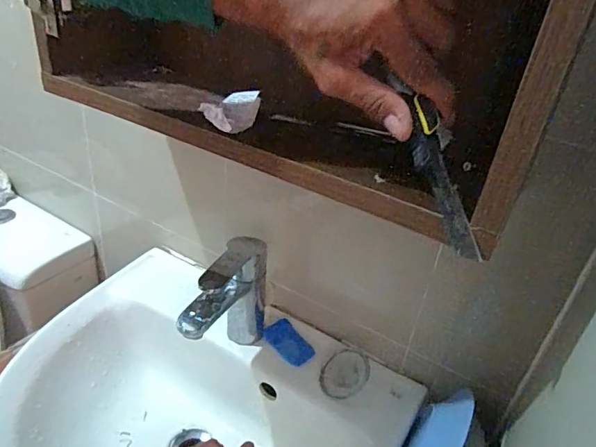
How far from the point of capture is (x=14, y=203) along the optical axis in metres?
0.889

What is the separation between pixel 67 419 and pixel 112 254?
345 mm

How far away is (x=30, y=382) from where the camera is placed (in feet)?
1.791

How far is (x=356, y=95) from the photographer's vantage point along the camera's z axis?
1.048 ft

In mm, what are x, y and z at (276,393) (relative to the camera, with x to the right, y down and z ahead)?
(-28, 220, 585)

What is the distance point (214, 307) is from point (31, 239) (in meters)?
0.496

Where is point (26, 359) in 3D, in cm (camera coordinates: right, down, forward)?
(-33.3, 16.8, 55.6)

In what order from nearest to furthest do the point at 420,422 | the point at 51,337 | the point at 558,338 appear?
the point at 558,338 → the point at 420,422 → the point at 51,337

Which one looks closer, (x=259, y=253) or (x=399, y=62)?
(x=399, y=62)

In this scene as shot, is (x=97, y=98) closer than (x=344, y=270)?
Yes

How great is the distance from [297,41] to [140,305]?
0.468 metres

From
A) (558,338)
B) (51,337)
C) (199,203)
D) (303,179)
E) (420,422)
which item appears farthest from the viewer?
(199,203)

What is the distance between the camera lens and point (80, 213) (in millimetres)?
926

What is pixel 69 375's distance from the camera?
589mm

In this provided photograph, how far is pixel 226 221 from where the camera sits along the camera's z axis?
26.47 inches

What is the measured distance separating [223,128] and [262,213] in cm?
26.2

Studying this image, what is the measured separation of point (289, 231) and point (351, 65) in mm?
349

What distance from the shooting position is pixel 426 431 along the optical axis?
0.483m

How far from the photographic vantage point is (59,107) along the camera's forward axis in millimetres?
1141

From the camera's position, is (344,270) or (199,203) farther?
(199,203)

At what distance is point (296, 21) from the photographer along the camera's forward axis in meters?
0.311

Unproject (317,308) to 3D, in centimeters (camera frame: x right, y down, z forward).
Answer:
(2.6, 11.7, 62.1)

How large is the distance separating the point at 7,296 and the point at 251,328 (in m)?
0.456
